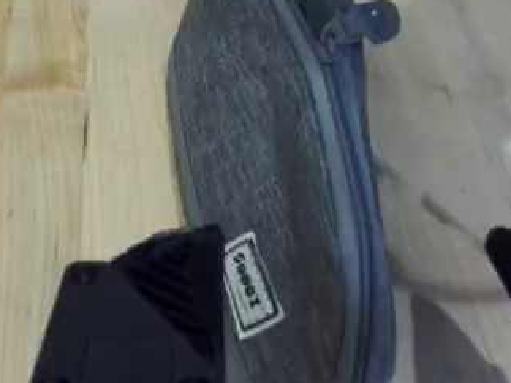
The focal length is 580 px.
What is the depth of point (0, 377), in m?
0.24
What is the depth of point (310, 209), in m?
0.20
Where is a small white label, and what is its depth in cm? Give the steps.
Location: (257, 310)
Edge pixels: (230, 242), (262, 330)
Size in pixels = √((262 − 230)² + (330 − 242)²) = 94 px
Physical size ≈ 3.7 cm
Depth = focal length × physical size / size in pixels = 580 × 3.7 / 94 = 22.8 cm
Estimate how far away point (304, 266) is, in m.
0.20
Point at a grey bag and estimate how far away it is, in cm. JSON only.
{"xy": [268, 111], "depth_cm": 22.5}
